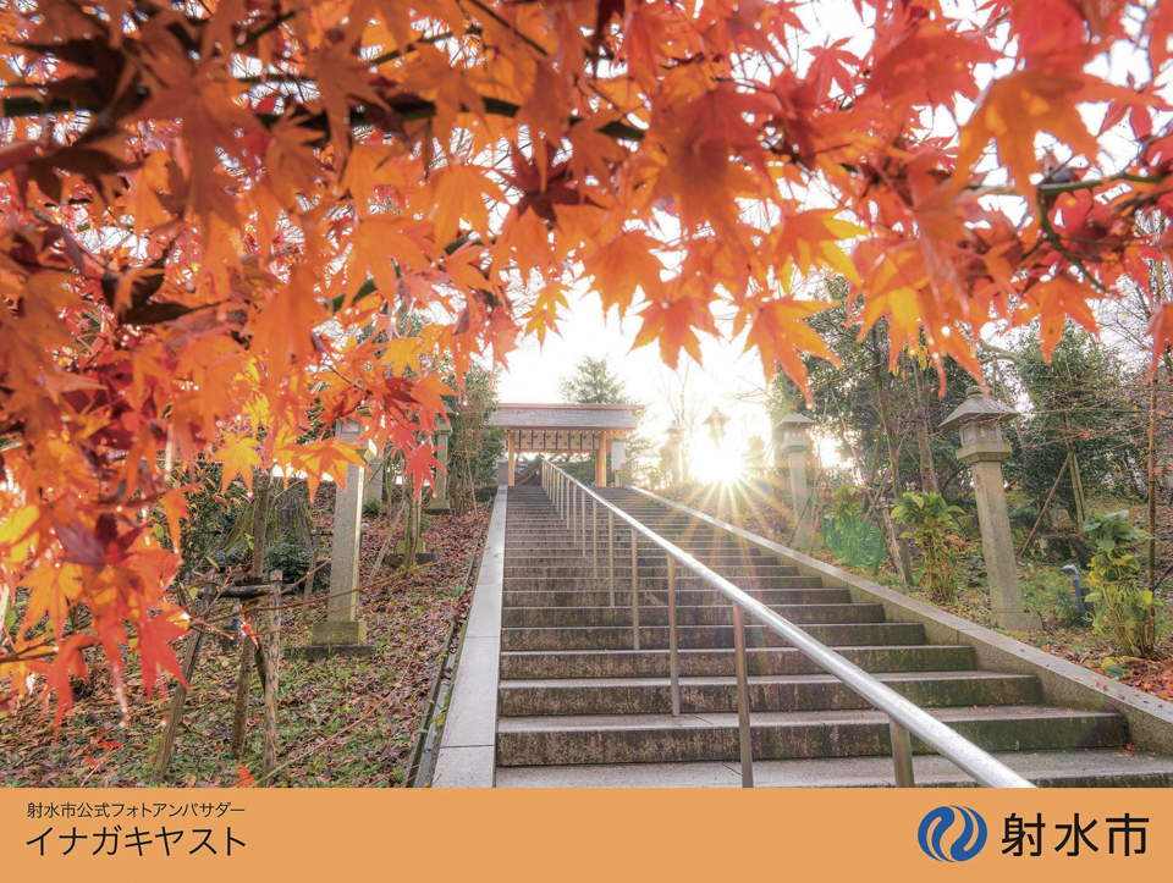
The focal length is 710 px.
A string stretched from the handrail post seen at (x=743, y=697) to the wooden post seen at (x=273, y=678) would measure two hundred forty centimetres.
In real life, the wooden post seen at (x=273, y=678) is about one hundred ten centimetres long.
At full length, the concrete step seen at (x=786, y=734) measures close to two hundred ninety-seven centimetres.
A grasp on the handrail post seen at (x=743, y=697) requires a jaw opening of about four centimetres.
Of the wooden post seen at (x=273, y=678) and the handrail post seen at (x=743, y=697), the one nearer the lens is the handrail post.
The z-distance from the camera to the concrete step seen at (x=786, y=734) is three hundred thirty-five centimetres.
The estimate for the length of the handrail post seen at (x=743, y=697) is sixty-nine centimetres.
